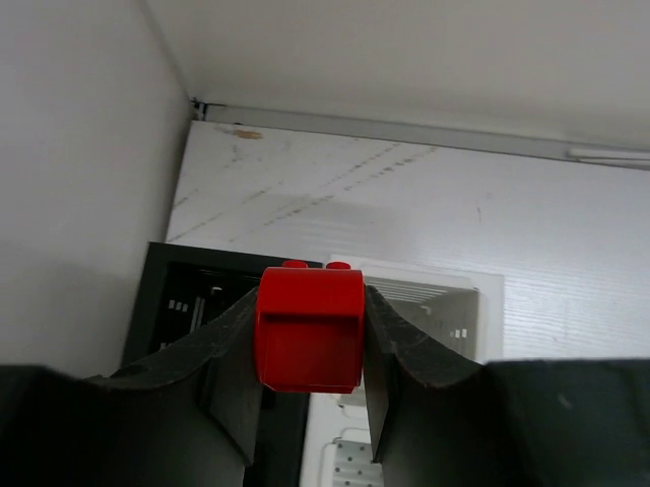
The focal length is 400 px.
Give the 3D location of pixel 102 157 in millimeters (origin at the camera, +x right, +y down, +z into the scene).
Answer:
(-160, -65, 279)

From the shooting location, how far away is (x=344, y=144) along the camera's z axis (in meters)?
0.399

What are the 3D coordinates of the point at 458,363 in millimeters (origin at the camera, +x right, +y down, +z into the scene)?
(25, 22, 75)

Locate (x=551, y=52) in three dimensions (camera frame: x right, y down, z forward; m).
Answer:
(0.175, -0.154, 0.307)

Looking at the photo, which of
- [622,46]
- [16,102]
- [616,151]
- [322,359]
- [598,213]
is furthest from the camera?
[616,151]

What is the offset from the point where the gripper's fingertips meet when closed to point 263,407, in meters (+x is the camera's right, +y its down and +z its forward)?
(-0.030, 0.071, 0.069)

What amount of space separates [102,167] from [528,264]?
37.0 cm

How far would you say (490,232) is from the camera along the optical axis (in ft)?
1.248

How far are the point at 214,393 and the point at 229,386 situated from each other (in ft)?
0.038

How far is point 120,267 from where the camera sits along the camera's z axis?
1.063 ft

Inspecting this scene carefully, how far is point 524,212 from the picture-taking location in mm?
386

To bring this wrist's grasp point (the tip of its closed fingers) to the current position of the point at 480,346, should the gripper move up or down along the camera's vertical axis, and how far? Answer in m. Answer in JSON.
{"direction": "down", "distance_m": 0.040}

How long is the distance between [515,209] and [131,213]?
35.2 cm

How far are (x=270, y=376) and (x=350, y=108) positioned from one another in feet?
1.153

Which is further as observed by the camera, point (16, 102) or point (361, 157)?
point (361, 157)

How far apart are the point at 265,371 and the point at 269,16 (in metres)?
0.288

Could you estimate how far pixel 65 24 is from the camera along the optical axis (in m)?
0.227

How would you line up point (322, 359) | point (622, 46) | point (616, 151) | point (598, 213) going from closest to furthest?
point (322, 359) → point (622, 46) → point (598, 213) → point (616, 151)

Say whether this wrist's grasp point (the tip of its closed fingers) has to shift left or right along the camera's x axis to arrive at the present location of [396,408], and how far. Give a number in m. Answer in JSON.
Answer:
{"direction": "right", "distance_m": 0.017}

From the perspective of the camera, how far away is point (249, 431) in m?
0.109

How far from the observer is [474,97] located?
1.238ft

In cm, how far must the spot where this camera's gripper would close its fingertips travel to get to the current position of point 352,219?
23.7

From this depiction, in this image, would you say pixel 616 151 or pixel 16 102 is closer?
pixel 16 102

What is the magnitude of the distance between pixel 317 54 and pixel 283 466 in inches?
12.34

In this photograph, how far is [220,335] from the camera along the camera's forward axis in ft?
0.310

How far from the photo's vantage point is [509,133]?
1.376ft
